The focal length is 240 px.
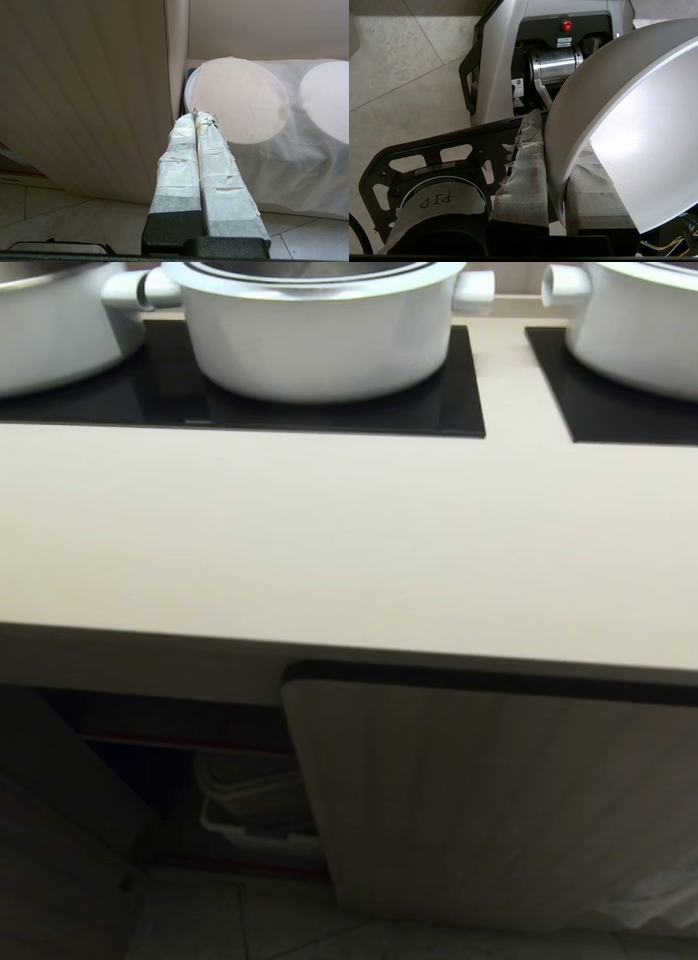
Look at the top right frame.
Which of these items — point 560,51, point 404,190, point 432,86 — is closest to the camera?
point 404,190

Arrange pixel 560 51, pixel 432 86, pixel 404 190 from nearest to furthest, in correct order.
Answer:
pixel 404 190, pixel 560 51, pixel 432 86

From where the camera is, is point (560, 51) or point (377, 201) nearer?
point (377, 201)

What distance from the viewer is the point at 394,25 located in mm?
723

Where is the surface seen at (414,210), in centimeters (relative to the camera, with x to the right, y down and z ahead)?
(-9.4, 6.9, 20.3)

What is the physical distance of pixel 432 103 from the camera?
897 millimetres

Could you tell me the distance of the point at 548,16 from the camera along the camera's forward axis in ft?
1.944

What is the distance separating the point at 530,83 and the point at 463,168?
53.3cm

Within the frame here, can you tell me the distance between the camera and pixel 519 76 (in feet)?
2.289

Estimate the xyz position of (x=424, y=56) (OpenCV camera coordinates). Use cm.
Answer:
(-33.0, -24.8, 79.6)

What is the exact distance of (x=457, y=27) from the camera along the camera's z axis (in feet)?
2.534

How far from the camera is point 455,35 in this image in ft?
2.580

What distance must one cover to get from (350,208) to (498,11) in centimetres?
109.8

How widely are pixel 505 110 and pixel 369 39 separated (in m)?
0.466

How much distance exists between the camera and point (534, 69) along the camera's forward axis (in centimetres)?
71.2

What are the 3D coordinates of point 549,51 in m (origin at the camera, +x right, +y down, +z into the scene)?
(0.077, -0.237, 0.705)

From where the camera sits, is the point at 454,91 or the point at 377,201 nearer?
the point at 377,201

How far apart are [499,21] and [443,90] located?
1.314ft

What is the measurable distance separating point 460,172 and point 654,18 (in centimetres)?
102.5

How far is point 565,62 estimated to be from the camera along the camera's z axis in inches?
28.47

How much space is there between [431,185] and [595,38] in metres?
0.685

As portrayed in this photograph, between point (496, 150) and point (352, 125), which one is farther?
point (352, 125)

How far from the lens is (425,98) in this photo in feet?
2.888
